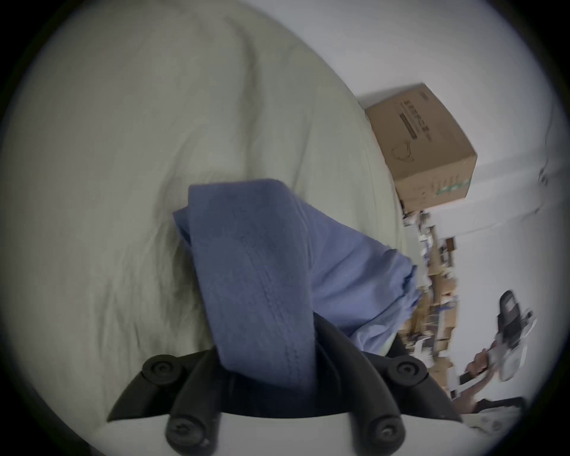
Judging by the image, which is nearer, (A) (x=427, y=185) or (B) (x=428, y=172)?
(B) (x=428, y=172)

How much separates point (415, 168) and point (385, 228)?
55.2cm

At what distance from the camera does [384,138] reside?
0.748 meters

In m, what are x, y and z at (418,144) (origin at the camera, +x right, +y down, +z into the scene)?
(0.664, -0.419, 0.598)

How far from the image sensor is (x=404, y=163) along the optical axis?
0.654m

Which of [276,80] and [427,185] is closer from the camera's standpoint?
[276,80]

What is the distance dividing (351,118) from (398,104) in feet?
2.464

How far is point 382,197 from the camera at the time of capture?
0.378 m

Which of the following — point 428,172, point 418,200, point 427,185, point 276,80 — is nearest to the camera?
point 276,80

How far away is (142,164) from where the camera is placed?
0.063 meters

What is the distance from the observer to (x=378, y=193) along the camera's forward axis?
1.165ft

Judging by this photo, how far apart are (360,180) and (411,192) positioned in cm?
76.1

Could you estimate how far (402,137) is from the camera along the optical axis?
26.22 inches

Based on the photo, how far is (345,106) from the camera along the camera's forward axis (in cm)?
37.2

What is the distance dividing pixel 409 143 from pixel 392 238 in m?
0.632

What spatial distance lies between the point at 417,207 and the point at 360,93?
0.855 meters

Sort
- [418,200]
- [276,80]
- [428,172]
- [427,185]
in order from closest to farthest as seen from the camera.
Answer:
[276,80] < [428,172] < [427,185] < [418,200]

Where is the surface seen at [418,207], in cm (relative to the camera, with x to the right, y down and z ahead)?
(92.9, -14.6, 94.0)

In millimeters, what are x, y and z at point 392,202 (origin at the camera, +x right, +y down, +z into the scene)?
(358, -90, 488)

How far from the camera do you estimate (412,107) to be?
0.617m

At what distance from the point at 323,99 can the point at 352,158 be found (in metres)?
0.131

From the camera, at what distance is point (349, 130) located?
12.38 inches
